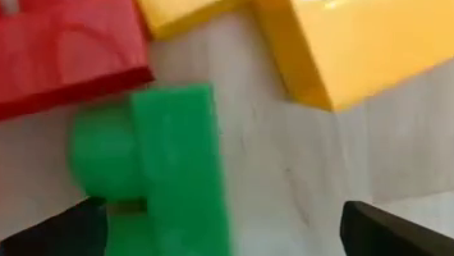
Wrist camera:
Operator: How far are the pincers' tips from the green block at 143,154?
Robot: Approximately 2.8 cm.
